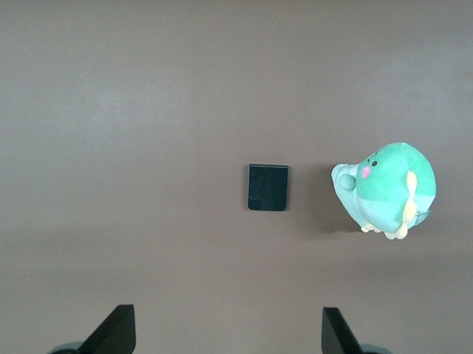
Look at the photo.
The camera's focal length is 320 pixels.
tcp to the plush at pixel (386, 193) along the approach axis, how far 25.9 centimeters.
lateral/vertical alignment correction for the plush at pixel (386, 193) 19.0 centimeters to the right, 3.8 centimeters up.
